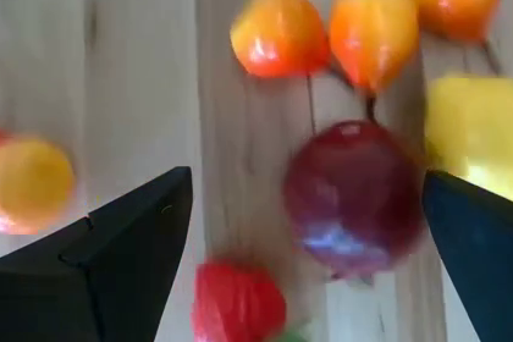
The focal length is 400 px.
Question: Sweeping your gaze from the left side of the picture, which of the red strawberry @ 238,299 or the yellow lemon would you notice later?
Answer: the yellow lemon

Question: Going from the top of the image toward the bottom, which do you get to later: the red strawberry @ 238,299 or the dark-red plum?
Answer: the red strawberry

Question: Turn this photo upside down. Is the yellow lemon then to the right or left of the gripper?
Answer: left

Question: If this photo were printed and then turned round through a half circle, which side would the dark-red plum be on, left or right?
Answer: left

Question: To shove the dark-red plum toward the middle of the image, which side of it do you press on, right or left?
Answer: right

